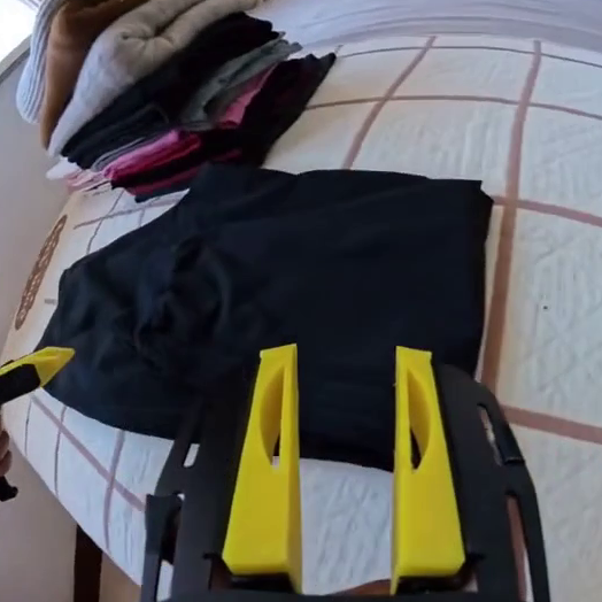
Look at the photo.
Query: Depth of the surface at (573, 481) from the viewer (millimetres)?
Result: 136 millimetres
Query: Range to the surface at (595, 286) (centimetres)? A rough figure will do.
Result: 19 centimetres
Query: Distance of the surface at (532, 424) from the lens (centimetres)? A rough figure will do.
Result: 17 centimetres
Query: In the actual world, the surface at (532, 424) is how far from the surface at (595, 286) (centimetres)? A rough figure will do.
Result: 13 centimetres
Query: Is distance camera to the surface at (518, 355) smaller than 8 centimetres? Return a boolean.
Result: false
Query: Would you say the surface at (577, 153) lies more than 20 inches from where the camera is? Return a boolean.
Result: false
